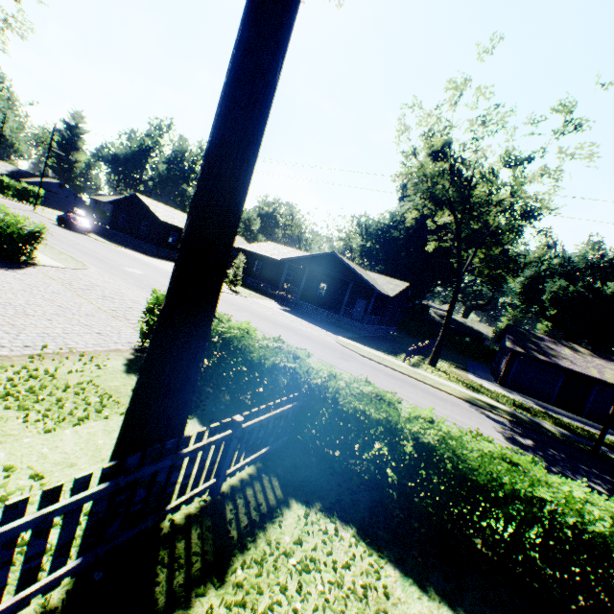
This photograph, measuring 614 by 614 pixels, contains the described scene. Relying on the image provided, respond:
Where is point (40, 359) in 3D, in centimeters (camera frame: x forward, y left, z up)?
(679, 588, -116)

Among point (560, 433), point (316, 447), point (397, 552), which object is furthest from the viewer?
point (560, 433)

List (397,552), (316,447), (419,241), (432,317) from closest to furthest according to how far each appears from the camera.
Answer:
(397,552)
(316,447)
(419,241)
(432,317)

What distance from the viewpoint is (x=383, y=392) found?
21.8 feet

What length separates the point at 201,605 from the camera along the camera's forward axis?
10.6ft

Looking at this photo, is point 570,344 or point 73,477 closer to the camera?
point 73,477

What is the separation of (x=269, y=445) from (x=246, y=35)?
20.2 feet

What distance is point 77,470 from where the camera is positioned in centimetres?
433

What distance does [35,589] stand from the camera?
8.77 feet

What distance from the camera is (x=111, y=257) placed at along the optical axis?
24875mm

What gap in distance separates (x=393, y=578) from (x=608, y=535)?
3.08 metres

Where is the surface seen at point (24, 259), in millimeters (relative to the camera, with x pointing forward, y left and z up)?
(14602, 13438, 2259)

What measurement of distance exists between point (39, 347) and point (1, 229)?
10.4 metres

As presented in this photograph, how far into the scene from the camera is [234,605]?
10.9 feet

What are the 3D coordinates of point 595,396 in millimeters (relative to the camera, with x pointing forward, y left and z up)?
(24500, -23007, -7159)

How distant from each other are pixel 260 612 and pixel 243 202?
4582mm

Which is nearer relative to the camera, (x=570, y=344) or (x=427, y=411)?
(x=427, y=411)

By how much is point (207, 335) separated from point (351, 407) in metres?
3.35

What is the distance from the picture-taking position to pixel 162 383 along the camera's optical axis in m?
3.69

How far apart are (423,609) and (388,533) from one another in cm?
114

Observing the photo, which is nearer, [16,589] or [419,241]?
[16,589]

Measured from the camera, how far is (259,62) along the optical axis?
10.7 feet

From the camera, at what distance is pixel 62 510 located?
8.69ft
